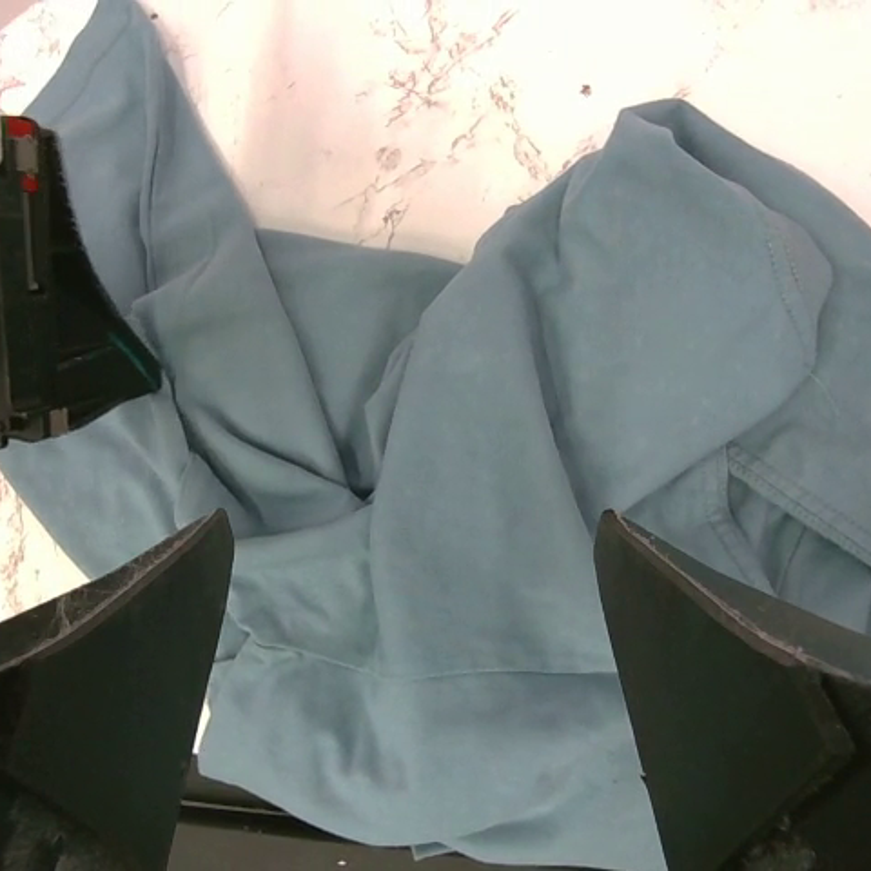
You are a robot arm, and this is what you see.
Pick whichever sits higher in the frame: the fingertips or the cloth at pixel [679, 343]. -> The cloth at pixel [679, 343].
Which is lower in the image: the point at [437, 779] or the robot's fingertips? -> The point at [437, 779].
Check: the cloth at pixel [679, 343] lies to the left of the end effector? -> No.
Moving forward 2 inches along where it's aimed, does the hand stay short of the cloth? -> Yes.
